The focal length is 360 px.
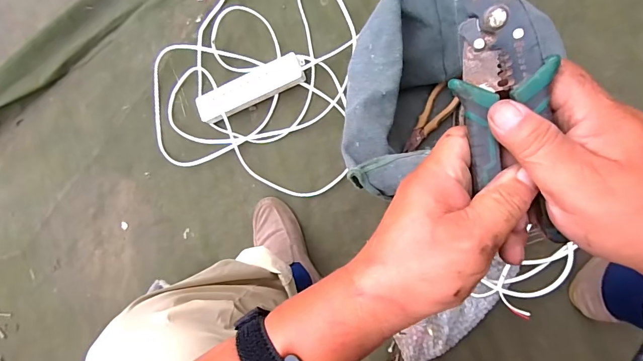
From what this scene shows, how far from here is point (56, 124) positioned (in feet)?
2.802

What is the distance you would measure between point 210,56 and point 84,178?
1.331ft

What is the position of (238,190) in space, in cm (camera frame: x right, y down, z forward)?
(-17.5, 2.1, 76.6)

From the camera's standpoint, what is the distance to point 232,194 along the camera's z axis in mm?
770

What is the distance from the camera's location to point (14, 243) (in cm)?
87.6

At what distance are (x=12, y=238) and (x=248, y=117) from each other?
66.2 cm

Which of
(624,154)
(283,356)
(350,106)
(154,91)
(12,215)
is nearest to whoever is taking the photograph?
(624,154)

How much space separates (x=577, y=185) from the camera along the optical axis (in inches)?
7.08

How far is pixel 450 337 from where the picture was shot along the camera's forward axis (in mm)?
651

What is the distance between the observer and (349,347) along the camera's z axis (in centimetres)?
20.6

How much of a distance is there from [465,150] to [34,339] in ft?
3.501

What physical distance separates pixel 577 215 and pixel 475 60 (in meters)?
0.101

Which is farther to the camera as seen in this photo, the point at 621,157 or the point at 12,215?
the point at 12,215

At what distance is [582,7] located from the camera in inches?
25.84

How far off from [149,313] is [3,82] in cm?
85.1

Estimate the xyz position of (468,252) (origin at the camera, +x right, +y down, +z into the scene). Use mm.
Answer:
(77, 38, 189)

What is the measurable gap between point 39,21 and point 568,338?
1.320 m

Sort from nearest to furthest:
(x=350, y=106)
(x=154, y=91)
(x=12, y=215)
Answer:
1. (x=350, y=106)
2. (x=154, y=91)
3. (x=12, y=215)

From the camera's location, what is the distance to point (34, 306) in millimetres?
841

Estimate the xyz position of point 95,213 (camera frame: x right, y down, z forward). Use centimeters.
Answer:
(-51.8, 7.7, 83.3)

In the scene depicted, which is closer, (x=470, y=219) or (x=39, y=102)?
(x=470, y=219)

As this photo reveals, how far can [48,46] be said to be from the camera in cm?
84.1

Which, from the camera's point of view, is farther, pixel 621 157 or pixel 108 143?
pixel 108 143
